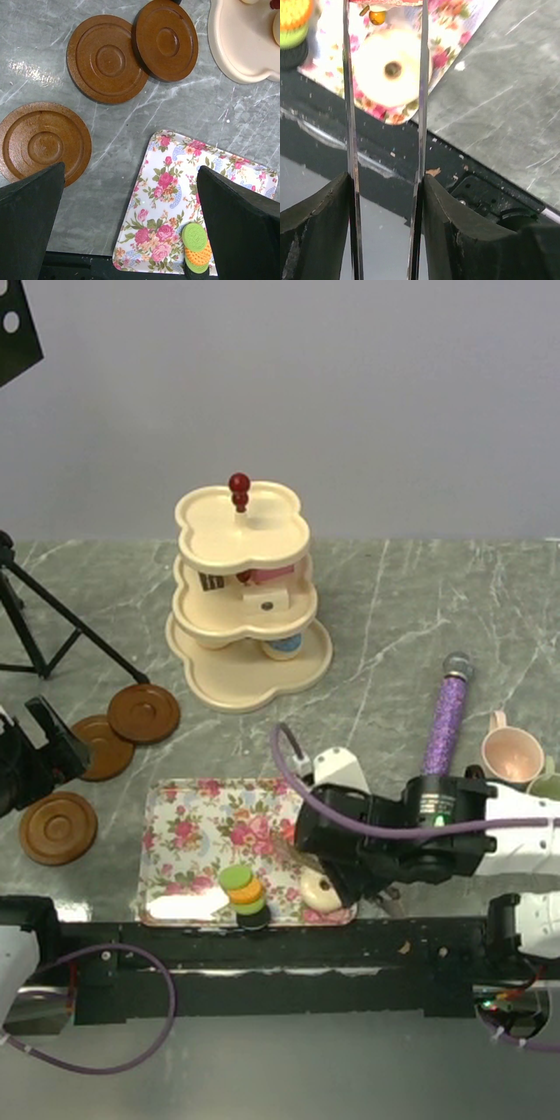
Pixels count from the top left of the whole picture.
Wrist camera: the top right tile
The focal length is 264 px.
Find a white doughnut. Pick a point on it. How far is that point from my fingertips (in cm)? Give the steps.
Where the fingertips would meet: pixel (386, 178), depth ≈ 14.9 cm
White doughnut: pixel (386, 67), depth ≈ 23.0 cm
Ahead = object depth - fingertip depth = 23.0 - 14.9 = 8.1 cm
Right of the fingertips ≈ -0.2 cm
Down from the fingertips ≈ -8.6 cm
Straight-line distance = √(ahead² + right² + down²) = √(8.1² + (-0.2)² + (-8.6)²) = 11.8 cm
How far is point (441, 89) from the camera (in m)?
0.271
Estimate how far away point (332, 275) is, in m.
0.108
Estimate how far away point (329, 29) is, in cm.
24.5
